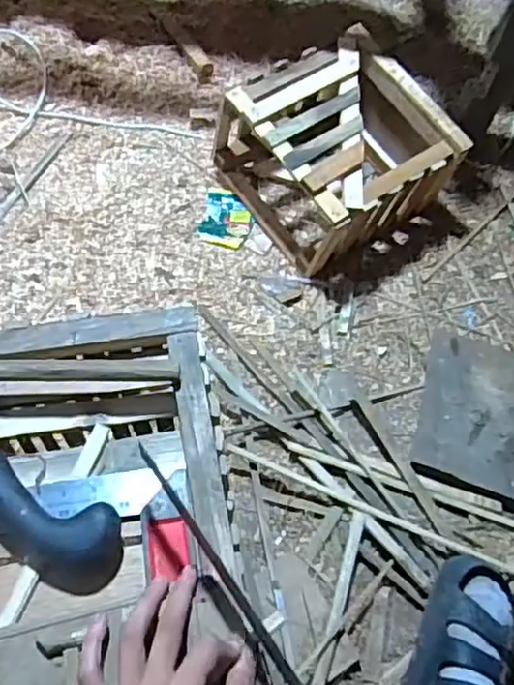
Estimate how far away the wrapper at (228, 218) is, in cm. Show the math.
Endpoints: (229, 191), (214, 245)
Physical span: about 10.5 cm
Span in pixels = sqrt((229 - 214)^2 + (245 - 191)^2) = 56 px
Focal length: about 630 px
Depth = focal length * physical span / span in pixels = 630 * 10.5 / 56 = 118.1 cm
